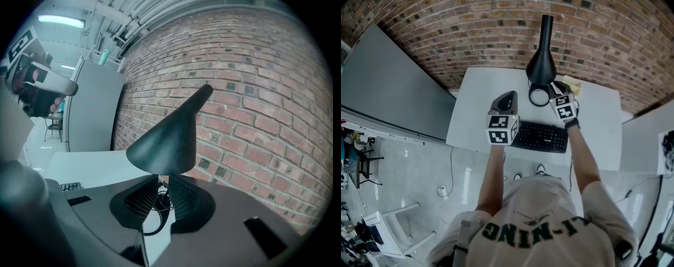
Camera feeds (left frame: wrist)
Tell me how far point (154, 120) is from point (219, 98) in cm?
37.5

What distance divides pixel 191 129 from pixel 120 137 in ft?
2.912

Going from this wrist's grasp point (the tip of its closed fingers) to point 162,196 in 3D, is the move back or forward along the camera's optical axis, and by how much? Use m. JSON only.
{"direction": "forward", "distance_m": 0.204}

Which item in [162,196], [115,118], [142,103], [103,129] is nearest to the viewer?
[162,196]

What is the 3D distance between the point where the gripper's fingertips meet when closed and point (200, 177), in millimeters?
293

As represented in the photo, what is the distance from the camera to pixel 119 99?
923 mm

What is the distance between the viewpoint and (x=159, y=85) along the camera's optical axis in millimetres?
487

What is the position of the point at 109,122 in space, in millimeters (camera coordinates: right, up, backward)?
(-656, 144, -773)

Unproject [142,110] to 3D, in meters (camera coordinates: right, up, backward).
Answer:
(-0.184, 0.186, -0.578)

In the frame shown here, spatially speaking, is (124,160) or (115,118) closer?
(124,160)

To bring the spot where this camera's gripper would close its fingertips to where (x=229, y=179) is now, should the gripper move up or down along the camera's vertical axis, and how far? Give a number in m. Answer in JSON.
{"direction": "down", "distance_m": 0.122}

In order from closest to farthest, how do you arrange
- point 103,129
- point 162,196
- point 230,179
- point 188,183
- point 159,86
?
point 188,183
point 230,179
point 162,196
point 159,86
point 103,129

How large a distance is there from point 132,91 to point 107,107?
1.095ft

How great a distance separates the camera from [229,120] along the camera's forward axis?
0.834 ft

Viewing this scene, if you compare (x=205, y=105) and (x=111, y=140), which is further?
(x=111, y=140)

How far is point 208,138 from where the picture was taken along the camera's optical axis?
0.992 feet

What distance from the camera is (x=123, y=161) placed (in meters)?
0.502

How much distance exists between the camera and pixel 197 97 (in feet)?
0.602

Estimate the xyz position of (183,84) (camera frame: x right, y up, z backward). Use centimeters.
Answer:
(9.0, 27.4, -37.8)

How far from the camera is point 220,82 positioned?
0.268 meters

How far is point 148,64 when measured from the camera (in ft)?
1.940

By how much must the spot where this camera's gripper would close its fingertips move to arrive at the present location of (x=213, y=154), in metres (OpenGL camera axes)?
(0.196, -0.027, -0.182)

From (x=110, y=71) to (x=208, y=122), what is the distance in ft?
3.260

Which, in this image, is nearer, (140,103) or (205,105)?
(205,105)

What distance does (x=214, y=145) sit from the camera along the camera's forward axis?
0.943ft

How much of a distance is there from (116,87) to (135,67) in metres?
0.360

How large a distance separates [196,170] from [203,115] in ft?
0.814
